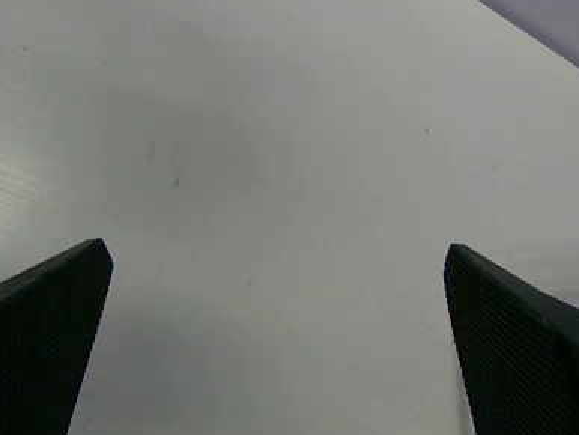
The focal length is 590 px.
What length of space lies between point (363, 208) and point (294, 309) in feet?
0.318

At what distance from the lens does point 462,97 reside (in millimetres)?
521

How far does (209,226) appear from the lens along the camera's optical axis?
1.331ft

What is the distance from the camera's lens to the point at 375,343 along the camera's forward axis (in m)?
0.466

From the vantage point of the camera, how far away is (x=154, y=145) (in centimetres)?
38.9

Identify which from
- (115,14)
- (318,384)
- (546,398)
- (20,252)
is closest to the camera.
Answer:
(546,398)

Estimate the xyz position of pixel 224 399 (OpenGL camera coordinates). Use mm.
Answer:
(-44, -123, -407)

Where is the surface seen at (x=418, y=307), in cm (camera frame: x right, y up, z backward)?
(10.6, -7.4, -48.7)

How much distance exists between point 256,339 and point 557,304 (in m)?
0.331

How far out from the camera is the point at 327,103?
1.488 feet

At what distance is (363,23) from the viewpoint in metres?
0.472

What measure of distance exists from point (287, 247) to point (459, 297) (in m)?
0.301

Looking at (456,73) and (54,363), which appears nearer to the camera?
(54,363)

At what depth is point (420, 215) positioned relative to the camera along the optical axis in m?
0.492

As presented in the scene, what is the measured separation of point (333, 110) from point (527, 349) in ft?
1.230

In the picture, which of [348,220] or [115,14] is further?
[348,220]

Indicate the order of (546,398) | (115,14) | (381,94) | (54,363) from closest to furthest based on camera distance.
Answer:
(546,398), (54,363), (115,14), (381,94)

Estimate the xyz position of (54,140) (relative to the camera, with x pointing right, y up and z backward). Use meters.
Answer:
(-0.144, 0.047, -0.360)

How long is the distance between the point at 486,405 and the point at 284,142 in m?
0.334

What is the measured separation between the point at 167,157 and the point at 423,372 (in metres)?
0.270

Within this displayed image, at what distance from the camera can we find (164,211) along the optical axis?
1.284 ft

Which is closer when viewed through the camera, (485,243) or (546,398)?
(546,398)

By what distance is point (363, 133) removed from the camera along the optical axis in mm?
468
